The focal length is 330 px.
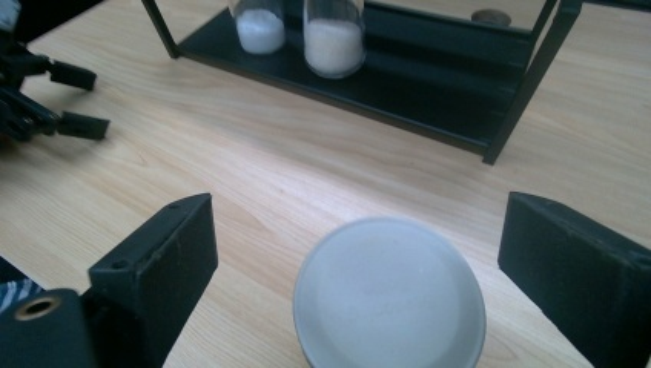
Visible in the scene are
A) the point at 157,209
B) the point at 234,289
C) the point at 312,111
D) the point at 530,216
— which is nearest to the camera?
the point at 530,216

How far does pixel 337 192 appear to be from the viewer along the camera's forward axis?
0.289m

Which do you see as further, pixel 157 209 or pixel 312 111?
pixel 312 111

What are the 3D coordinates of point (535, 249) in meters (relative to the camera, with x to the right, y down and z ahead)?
(0.052, 0.016, 0.083)

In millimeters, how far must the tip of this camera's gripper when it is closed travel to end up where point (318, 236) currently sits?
156

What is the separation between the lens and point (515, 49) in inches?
14.91

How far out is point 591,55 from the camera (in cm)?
38.0

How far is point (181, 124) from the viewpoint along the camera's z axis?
352 millimetres

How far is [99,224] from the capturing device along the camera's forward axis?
11.18 inches

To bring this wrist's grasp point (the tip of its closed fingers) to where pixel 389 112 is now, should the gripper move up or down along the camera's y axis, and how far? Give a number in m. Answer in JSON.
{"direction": "up", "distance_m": 0.077}

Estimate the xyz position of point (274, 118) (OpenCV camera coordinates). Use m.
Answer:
(-0.053, -0.069, 0.349)

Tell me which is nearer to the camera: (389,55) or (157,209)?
(157,209)

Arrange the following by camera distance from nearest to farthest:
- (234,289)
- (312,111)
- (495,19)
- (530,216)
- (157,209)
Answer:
(530,216) → (234,289) → (157,209) → (312,111) → (495,19)

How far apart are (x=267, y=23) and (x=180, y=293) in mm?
362

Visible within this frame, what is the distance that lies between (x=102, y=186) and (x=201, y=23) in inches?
11.20

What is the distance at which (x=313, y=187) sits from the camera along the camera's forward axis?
293 mm

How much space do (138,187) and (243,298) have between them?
0.153 metres

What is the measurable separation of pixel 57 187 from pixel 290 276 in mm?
244

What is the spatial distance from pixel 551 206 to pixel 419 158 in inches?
8.91

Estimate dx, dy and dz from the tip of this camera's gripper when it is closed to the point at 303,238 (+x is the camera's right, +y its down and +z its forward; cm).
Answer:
(-2.6, 3.6, 15.1)

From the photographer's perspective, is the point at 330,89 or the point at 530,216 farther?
the point at 330,89

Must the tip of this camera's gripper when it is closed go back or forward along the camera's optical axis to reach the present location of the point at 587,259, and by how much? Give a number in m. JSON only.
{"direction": "back", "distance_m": 0.044}

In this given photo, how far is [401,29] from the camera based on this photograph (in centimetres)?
41.6

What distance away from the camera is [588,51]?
1.266 feet

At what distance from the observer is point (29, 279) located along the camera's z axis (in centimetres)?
25.9

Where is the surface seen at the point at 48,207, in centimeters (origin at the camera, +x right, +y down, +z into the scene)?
(-24.8, 2.1, 29.7)

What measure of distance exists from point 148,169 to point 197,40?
0.202 meters
